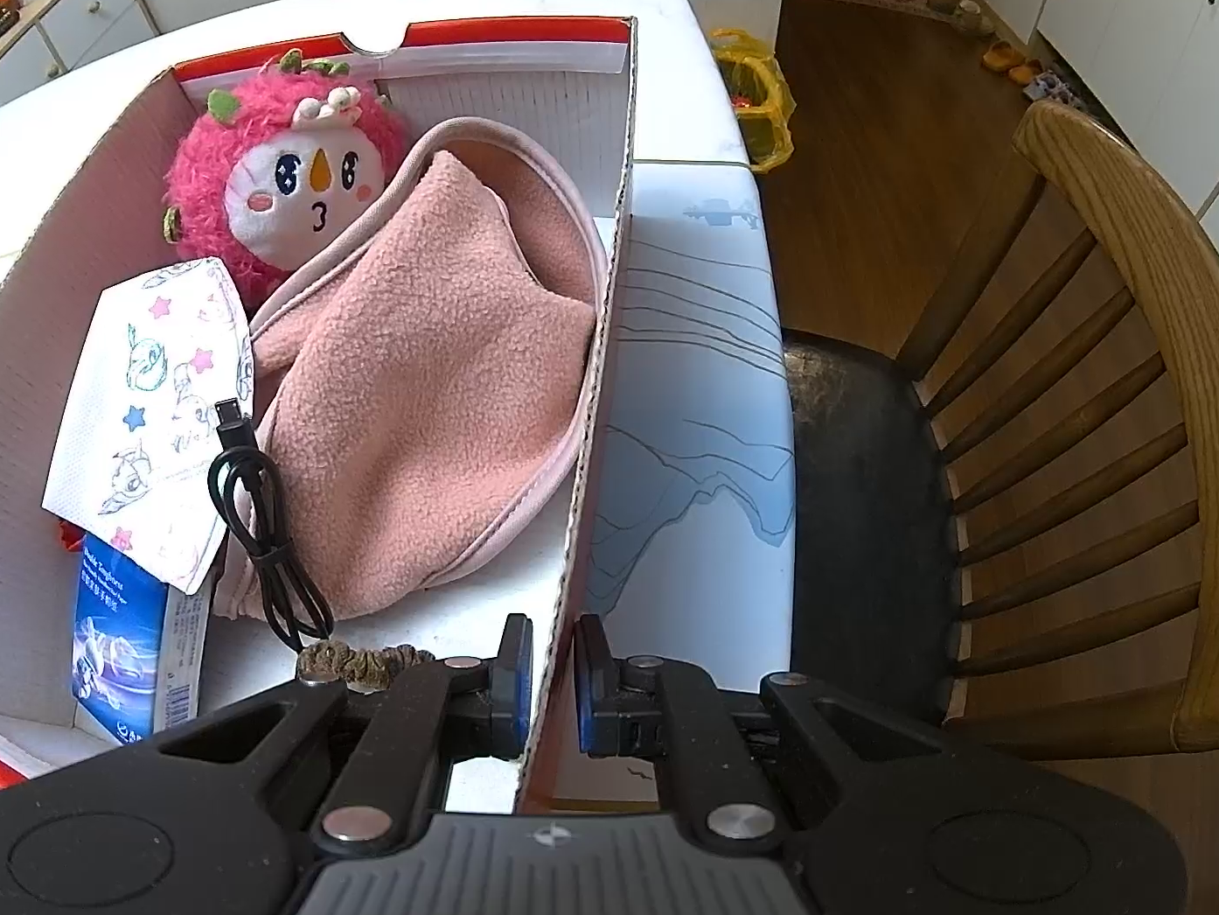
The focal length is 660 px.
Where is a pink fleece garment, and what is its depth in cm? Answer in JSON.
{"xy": [437, 358], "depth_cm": 18.1}
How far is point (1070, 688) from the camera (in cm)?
74.8
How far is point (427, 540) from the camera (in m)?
0.189
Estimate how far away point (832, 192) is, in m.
1.241
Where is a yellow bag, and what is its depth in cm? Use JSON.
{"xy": [763, 101], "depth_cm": 106.4}
